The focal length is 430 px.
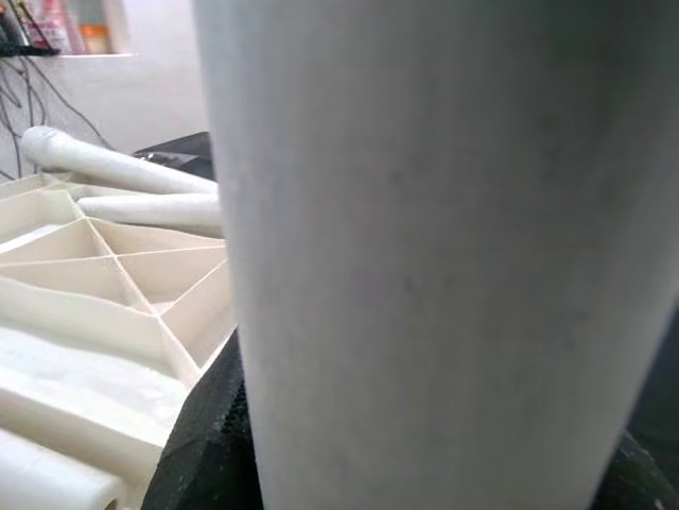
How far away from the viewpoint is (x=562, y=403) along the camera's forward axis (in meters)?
0.054

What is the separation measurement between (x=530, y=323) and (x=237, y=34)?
0.046 meters

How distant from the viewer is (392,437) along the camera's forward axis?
56 millimetres

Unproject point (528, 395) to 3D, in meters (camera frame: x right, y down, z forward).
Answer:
(0.024, 0.018, 0.053)

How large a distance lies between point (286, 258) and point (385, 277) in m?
0.012

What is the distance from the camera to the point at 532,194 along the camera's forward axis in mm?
44

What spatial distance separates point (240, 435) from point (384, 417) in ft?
0.071

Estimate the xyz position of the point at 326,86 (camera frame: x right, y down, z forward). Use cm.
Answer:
(-0.1, -1.7, 4.3)

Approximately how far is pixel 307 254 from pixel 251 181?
0.011 m

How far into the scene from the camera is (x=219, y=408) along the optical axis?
6.3cm

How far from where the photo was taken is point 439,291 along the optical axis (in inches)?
1.89

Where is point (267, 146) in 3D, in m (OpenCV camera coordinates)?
(-0.008, -0.012, 0.047)

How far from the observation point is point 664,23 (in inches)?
1.51

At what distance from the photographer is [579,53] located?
1.54 inches

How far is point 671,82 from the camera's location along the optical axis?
40 millimetres

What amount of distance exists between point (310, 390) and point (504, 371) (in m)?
0.025

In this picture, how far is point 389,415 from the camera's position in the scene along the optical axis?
5.5 centimetres
